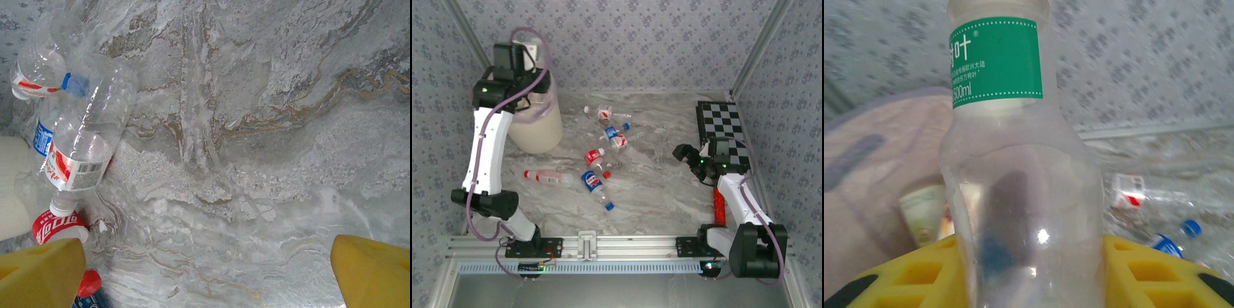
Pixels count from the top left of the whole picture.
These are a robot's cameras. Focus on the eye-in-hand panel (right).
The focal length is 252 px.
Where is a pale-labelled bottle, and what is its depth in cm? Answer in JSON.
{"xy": [923, 215], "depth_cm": 36.1}
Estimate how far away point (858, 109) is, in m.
0.285
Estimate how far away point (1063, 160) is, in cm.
8.0
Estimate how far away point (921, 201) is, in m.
0.363
